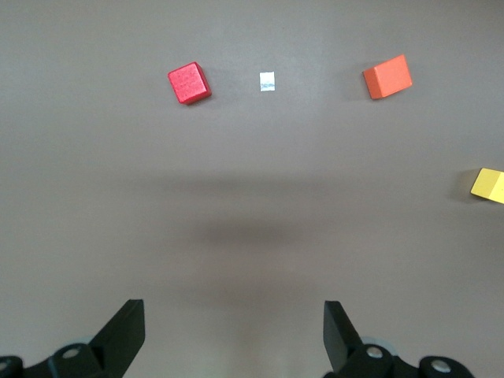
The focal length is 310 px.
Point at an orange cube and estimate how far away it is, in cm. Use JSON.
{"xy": [387, 77], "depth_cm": 47.1}
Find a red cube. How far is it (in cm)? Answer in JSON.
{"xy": [189, 84], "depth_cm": 47.0}
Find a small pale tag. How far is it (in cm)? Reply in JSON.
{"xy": [268, 82], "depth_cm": 51.3}
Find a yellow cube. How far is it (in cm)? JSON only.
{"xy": [487, 186], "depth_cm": 53.1}
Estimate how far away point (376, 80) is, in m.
0.476
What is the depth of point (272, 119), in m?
0.528
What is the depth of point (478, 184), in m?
0.549
